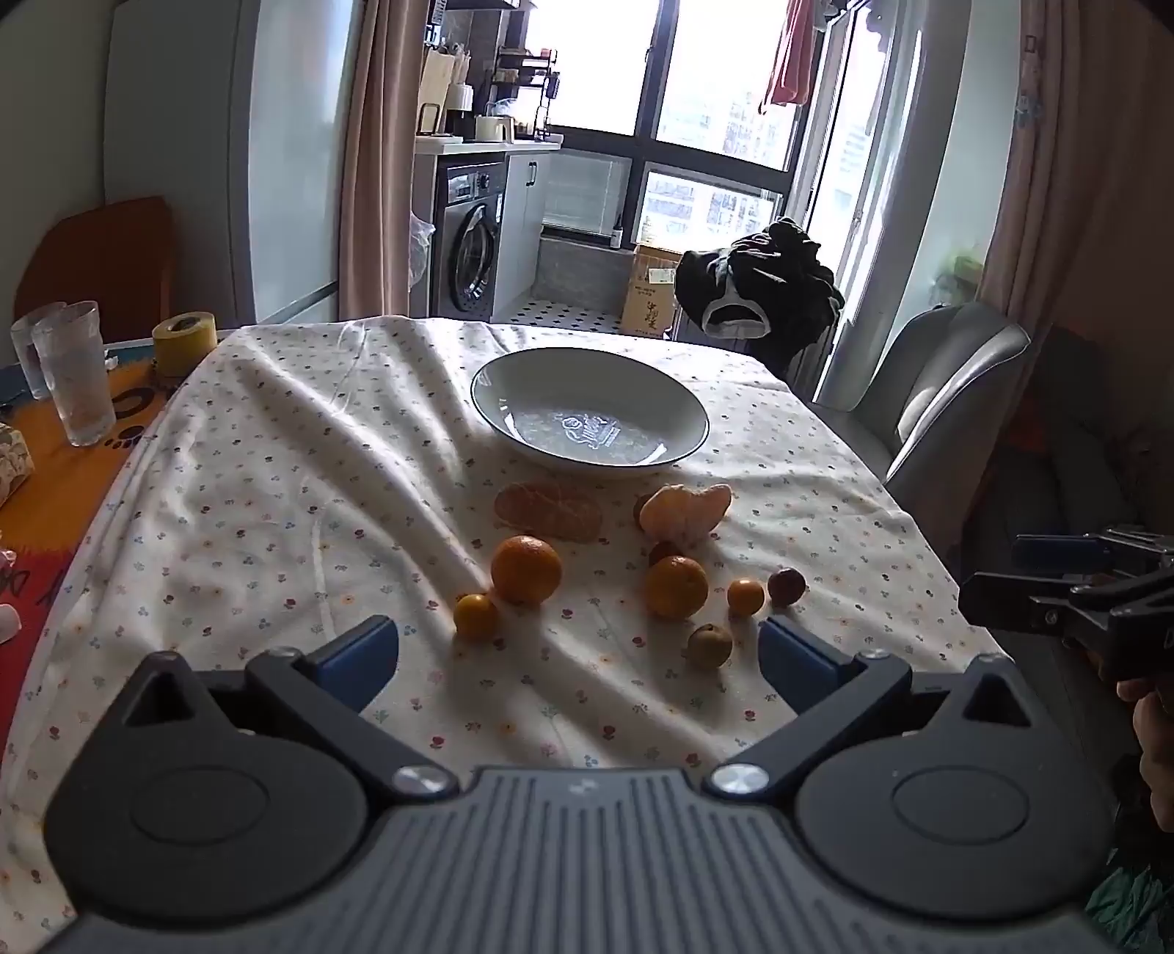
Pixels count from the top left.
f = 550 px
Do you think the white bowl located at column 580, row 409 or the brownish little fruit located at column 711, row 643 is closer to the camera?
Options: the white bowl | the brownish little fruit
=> the brownish little fruit
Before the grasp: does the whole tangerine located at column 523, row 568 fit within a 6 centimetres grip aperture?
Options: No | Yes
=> Yes
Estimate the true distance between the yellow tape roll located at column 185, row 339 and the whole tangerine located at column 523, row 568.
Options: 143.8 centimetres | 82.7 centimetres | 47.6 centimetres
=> 47.6 centimetres
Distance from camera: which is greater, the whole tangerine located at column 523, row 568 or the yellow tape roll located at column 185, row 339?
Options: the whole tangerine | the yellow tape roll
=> the yellow tape roll
